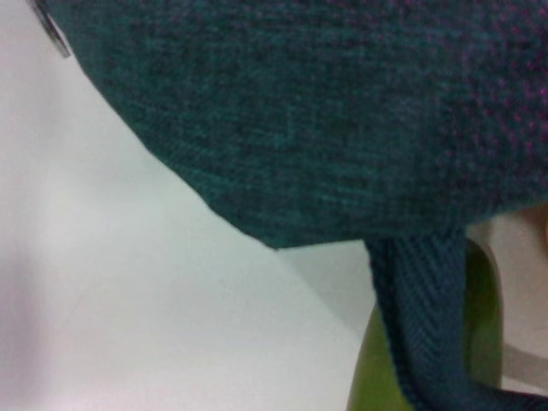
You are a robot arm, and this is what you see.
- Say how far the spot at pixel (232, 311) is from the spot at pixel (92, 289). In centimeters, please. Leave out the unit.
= 6.1
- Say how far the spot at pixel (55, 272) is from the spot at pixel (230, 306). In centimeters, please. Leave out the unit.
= 7.8
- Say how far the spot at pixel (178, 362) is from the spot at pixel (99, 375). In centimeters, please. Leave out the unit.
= 3.4
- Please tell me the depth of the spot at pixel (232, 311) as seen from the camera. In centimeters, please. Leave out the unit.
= 20.9
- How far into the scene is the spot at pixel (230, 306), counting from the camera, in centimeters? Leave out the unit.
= 20.9
